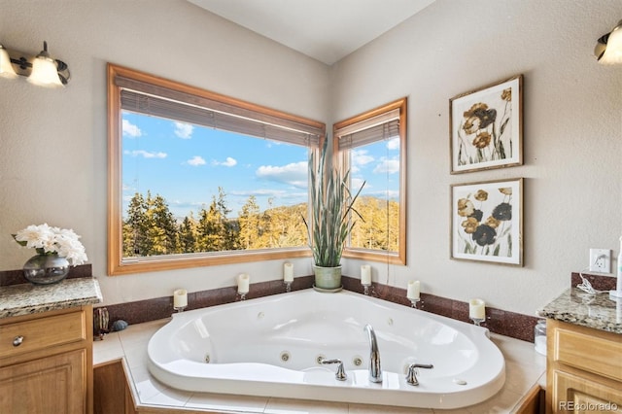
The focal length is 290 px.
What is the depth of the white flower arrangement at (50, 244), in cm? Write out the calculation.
Endpoints: (14, 234), (88, 260)
Actual span ≈ 38.7 cm
Span in the image = √((88 - 14)² + (260 - 234)²) = 78 px
Distance = focal length · actual span / span in the image = 290 · 38.7 / 78 = 143.9 cm
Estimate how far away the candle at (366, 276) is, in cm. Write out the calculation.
Endpoints: (366, 264), (366, 285)
Actual span ≈ 17.3 cm
Span in the image = 285 - 264 = 21 px
Distance = focal length · actual span / span in the image = 290 · 17.3 / 21 = 238.9 cm
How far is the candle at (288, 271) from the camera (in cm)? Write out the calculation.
Endpoints: (288, 262), (288, 282)
Actual span ≈ 17.5 cm
Span in the image = 282 - 262 = 20 px
Distance = focal length · actual span / span in the image = 290 · 17.5 / 20 = 253.8 cm
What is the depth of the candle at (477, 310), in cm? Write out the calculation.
Endpoints: (477, 298), (477, 319)
Actual span ≈ 12.6 cm
Span in the image = 319 - 298 = 21 px
Distance = focal length · actual span / span in the image = 290 · 12.6 / 21 = 174.0 cm
